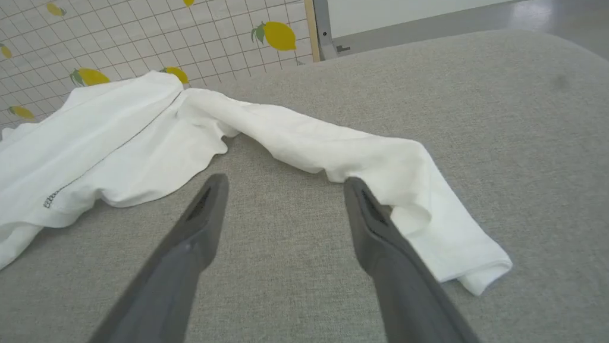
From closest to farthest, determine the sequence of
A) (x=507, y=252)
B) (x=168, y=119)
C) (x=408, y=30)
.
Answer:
(x=507, y=252)
(x=168, y=119)
(x=408, y=30)

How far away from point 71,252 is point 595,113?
443mm

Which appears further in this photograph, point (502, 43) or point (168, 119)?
point (502, 43)

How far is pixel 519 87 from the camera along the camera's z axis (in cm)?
29.0

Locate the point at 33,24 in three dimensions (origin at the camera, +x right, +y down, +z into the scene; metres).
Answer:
(-0.743, -0.403, 0.690)

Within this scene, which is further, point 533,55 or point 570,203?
point 533,55

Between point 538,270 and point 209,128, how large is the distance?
0.264 metres

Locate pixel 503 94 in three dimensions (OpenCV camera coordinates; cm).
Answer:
(18.3, -7.1, 28.2)

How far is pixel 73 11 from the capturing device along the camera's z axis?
2.239ft

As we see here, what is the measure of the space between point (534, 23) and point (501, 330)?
122.0cm

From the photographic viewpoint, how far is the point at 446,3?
37.33 inches

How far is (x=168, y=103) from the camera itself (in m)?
0.302

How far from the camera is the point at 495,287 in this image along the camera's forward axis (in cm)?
17.4

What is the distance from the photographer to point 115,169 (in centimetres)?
24.7

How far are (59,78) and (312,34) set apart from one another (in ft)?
2.605

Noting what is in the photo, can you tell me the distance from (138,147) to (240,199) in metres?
0.123

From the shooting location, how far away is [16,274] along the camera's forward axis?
20.7cm

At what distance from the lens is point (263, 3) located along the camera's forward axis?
0.722 m

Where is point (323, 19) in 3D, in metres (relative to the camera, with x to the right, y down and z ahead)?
(0.061, -0.491, 0.932)

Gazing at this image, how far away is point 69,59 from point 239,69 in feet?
1.674

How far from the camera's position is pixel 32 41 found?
2.380ft

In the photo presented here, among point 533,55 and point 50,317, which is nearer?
point 50,317

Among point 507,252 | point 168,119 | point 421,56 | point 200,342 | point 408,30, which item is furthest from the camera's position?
point 408,30
